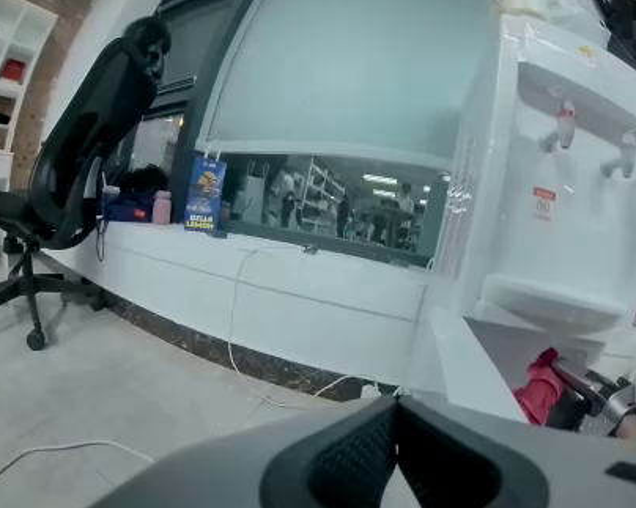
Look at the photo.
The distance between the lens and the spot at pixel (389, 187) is 0.896 meters.
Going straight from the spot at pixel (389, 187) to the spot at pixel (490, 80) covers 0.665 meters.
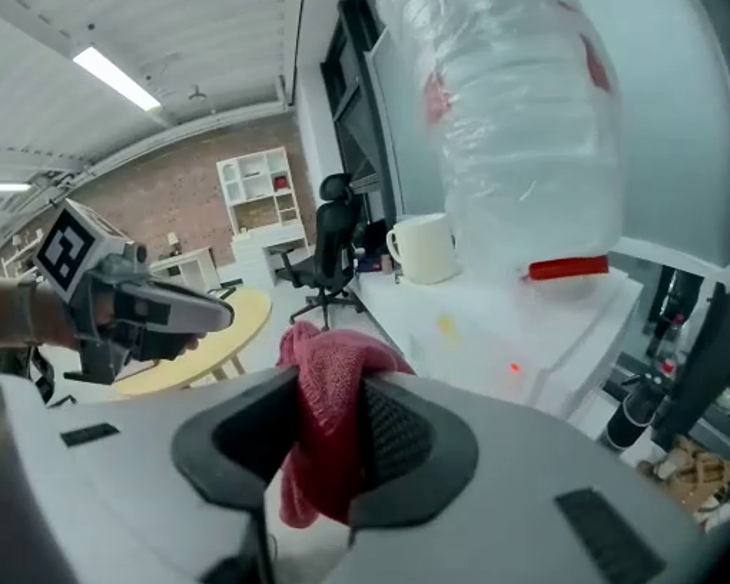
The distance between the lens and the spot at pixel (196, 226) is 2.615 meters.
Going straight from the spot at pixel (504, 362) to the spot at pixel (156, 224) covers 4.126 meters.
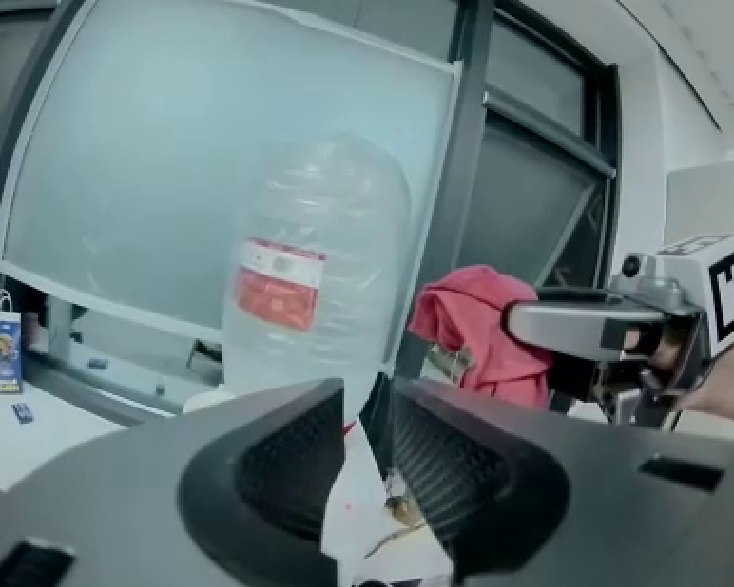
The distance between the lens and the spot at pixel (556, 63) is 1.109 meters.
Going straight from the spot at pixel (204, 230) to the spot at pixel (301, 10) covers 0.963 meters.
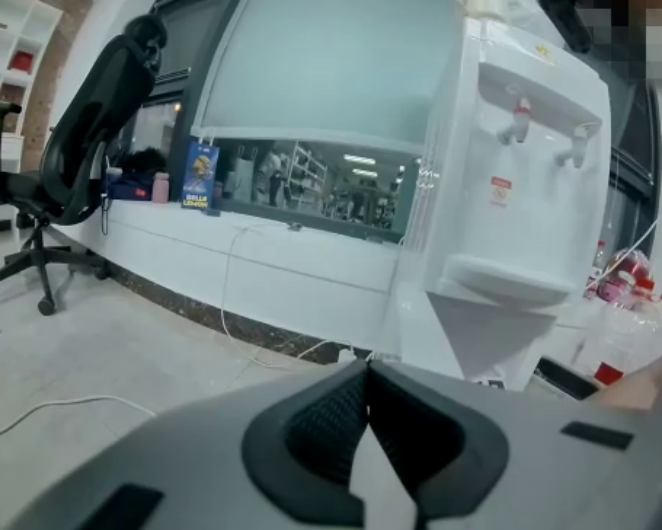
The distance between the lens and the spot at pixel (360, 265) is 0.579 meters.
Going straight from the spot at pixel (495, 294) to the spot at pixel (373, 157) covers 0.795 meters.
